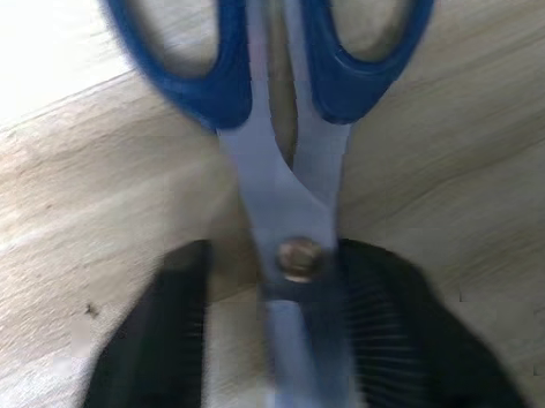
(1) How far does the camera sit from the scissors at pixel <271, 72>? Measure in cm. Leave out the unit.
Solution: 10.1
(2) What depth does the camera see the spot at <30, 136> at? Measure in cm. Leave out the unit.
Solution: 10.4
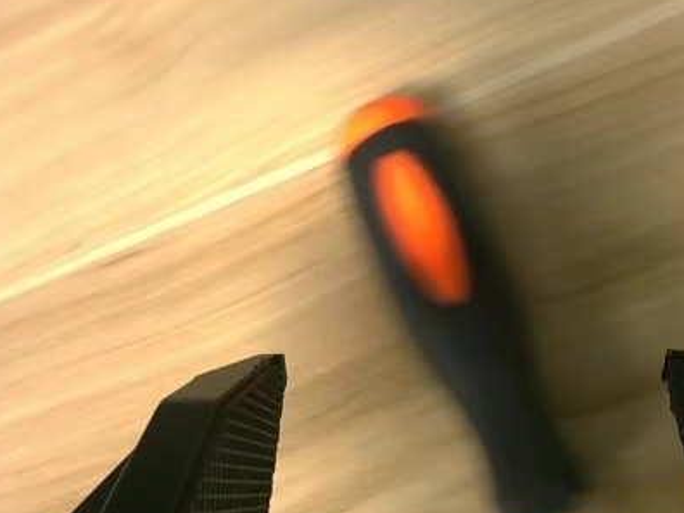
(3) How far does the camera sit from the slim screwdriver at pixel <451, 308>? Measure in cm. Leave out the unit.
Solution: 12.9
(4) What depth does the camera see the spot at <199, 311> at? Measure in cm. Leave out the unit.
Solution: 16.9
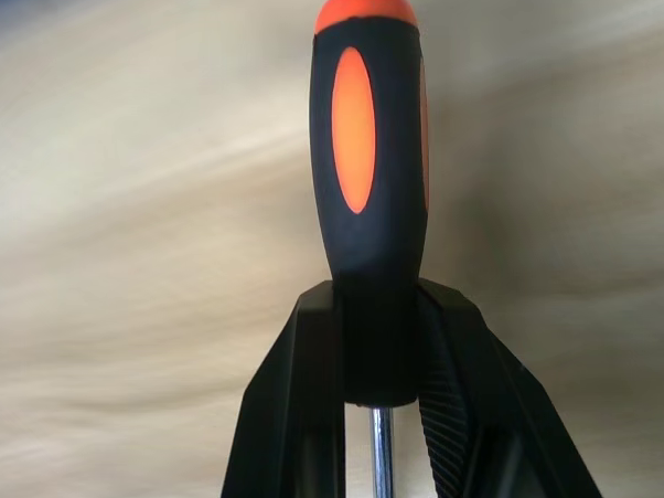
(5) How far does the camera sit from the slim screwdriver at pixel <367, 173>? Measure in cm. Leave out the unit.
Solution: 8.2
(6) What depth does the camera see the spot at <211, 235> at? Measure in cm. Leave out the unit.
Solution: 16.0
